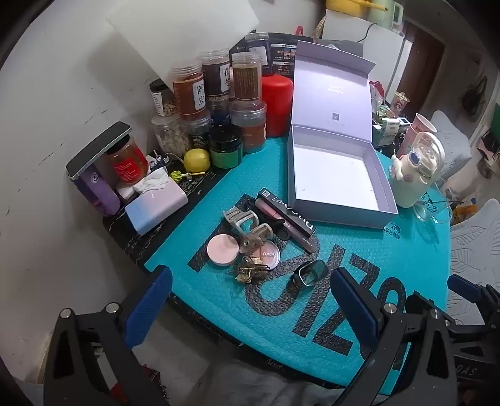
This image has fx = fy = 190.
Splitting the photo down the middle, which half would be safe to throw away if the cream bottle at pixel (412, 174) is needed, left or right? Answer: Left.
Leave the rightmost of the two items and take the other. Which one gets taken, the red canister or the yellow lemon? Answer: The yellow lemon.
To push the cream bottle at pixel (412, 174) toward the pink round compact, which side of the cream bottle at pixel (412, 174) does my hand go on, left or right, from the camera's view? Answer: Right.
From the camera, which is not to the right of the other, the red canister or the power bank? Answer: The power bank.
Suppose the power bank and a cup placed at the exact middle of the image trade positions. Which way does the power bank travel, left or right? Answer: Right.
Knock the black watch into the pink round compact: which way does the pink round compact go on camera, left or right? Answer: Left.
